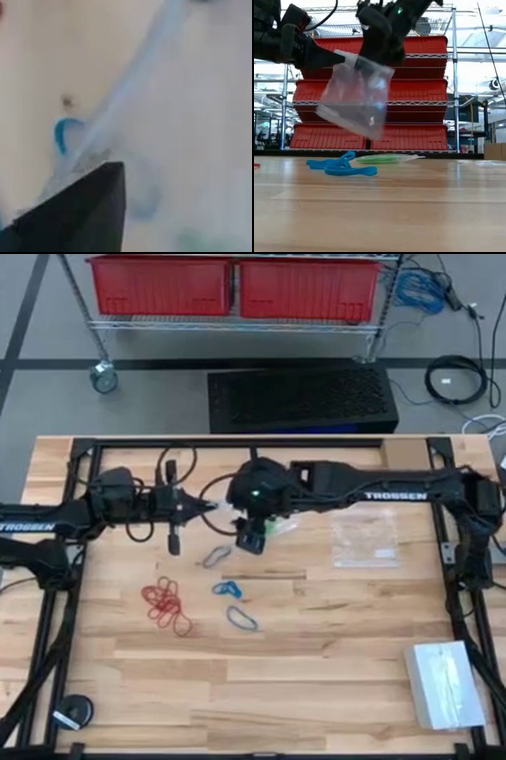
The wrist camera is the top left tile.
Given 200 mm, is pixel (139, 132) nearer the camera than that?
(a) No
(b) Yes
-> a
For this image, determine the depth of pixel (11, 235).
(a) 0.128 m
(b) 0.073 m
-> b
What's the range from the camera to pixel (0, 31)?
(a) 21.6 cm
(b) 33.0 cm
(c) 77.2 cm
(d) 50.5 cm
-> b
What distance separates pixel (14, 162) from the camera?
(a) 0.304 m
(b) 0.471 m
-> a
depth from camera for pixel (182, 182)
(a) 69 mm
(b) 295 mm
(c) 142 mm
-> b
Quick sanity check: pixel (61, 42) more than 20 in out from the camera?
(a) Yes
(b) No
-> b
